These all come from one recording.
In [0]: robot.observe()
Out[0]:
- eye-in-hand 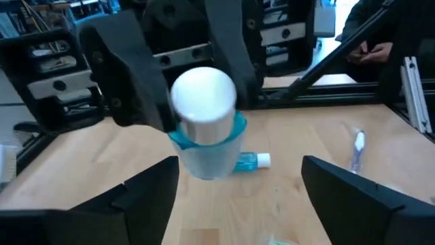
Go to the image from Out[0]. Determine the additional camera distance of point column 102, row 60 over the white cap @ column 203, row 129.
3.7cm
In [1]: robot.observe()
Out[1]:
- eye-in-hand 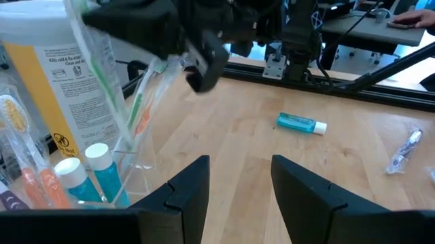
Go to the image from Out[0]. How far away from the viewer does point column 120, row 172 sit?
36.6cm
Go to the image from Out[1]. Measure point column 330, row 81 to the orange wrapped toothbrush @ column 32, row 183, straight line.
58.1cm
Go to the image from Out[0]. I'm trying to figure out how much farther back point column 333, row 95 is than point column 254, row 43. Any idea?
36.1cm
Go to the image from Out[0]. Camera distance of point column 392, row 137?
39.0cm
